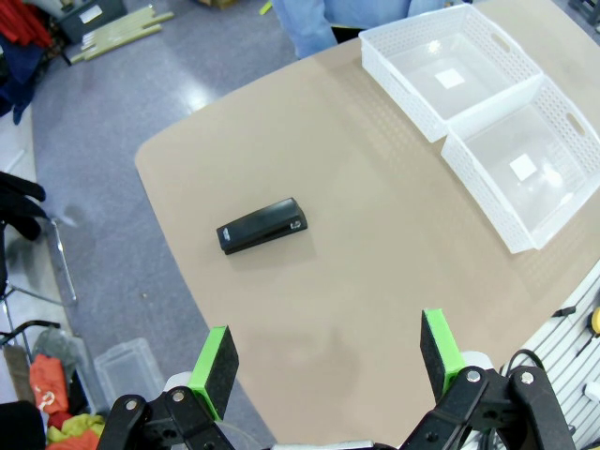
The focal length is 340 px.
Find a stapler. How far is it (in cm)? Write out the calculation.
Position in the image: (263, 226)
Opposite edges: (219, 239), (302, 212)
Size in the image = sqrt((302 - 219)**2 + (239 - 212)**2) = 87 px
Actual size ~ 11.5 cm
Depth = focal length * actual size / size in the image = 340 * 11.5 / 87 = 44.9 cm
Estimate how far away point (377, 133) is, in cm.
51.3
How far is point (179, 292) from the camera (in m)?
1.37
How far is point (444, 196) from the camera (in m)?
0.48
